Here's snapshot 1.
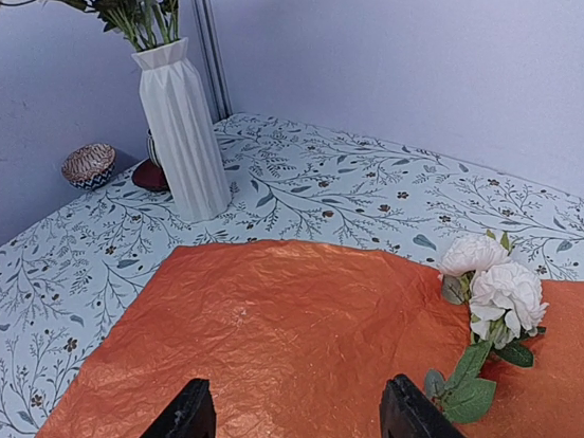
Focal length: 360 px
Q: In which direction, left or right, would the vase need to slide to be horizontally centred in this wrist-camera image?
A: right
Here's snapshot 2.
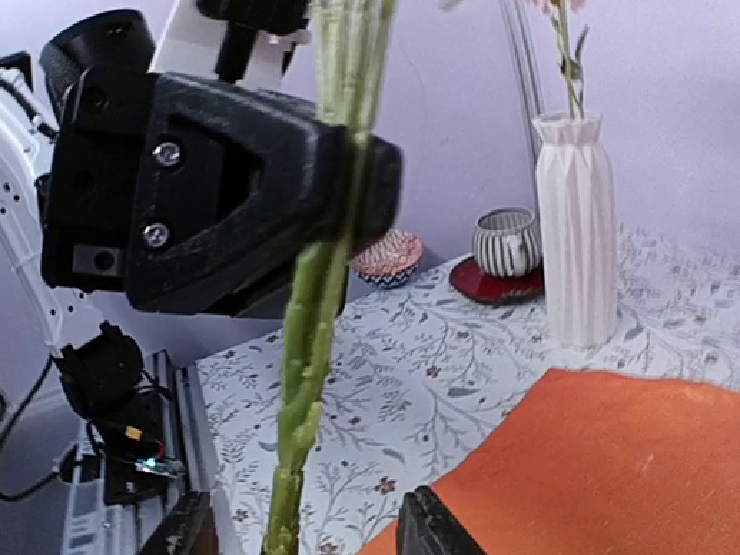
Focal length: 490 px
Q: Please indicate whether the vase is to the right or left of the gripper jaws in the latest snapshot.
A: right
